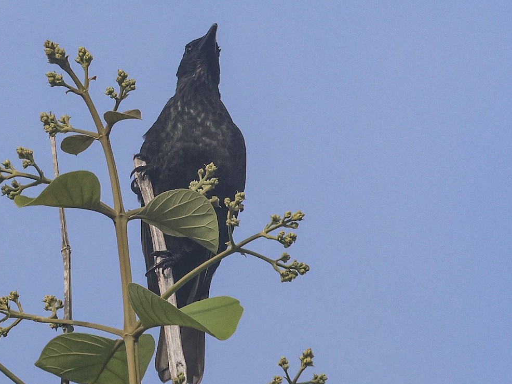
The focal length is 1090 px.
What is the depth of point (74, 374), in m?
1.07
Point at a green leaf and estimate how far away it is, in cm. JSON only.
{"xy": [94, 360], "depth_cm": 105.8}
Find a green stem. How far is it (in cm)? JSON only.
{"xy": [66, 322], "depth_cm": 101.0}
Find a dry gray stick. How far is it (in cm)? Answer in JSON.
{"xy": [67, 281], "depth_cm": 105.1}
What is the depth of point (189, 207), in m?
1.04
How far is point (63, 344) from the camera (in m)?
1.04
